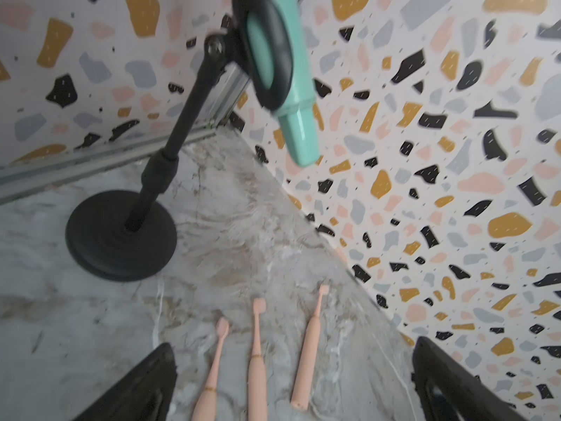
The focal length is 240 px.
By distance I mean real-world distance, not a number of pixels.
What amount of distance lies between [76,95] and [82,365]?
0.284m

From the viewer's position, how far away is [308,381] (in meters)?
0.344

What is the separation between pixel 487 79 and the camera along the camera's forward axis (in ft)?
1.244

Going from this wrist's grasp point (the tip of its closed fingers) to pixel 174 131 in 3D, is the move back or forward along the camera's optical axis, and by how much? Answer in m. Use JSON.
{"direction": "forward", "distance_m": 0.107}

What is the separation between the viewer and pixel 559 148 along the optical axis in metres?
0.377

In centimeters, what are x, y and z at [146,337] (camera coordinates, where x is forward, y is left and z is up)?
(26.7, 14.9, -13.3)

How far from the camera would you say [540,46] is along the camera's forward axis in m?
0.342

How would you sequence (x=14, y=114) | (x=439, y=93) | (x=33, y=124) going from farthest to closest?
(x=439, y=93), (x=33, y=124), (x=14, y=114)

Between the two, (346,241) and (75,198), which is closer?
(75,198)

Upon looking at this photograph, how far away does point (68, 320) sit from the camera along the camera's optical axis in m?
0.236

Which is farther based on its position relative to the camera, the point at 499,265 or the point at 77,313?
the point at 499,265

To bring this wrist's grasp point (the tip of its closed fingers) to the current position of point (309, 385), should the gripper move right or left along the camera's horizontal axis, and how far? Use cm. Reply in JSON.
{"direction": "right", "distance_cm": 3.9}

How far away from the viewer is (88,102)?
0.323 m

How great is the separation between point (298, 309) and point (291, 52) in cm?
39.1

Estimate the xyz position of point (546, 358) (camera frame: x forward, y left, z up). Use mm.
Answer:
(516, -629, -326)

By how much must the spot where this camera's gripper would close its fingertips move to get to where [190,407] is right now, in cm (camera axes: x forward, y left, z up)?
(16.5, 10.3, -15.1)

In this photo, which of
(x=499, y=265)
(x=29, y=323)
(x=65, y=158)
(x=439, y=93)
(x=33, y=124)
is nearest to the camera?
(x=29, y=323)

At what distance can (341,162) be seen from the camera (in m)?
0.533

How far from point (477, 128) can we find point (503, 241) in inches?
9.06

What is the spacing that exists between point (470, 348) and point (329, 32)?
0.775 metres

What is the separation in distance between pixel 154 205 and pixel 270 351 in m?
0.260

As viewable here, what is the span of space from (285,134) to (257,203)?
13.75 inches

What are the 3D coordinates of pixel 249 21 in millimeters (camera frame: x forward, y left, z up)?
(131, 16, 94)

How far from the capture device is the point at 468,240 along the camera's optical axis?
489mm

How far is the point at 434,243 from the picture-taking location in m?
0.520

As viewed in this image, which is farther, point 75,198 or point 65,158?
point 65,158

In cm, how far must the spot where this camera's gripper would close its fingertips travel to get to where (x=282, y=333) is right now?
31.8
